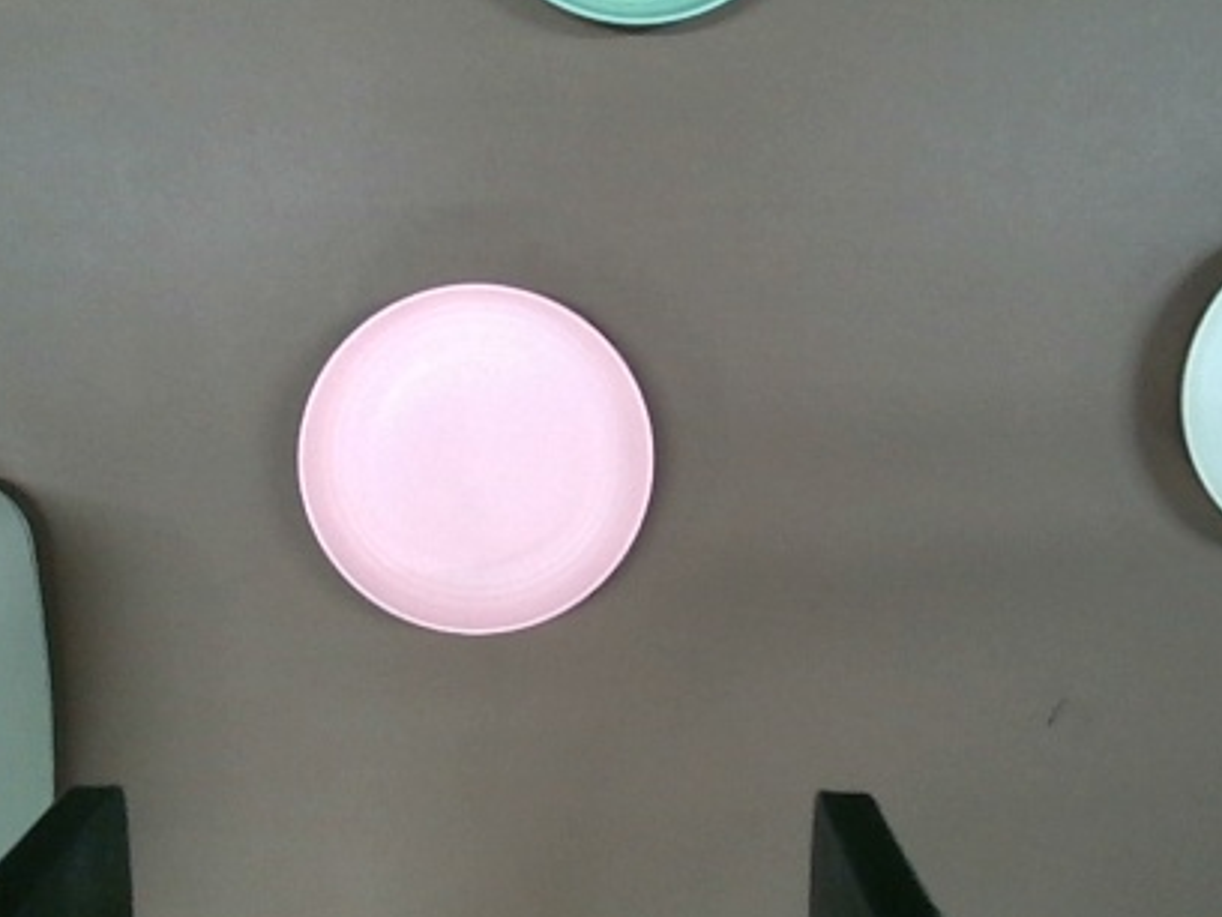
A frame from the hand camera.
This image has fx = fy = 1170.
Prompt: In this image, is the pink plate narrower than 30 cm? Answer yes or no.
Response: Yes.

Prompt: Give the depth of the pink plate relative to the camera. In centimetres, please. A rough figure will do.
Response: 67 cm.

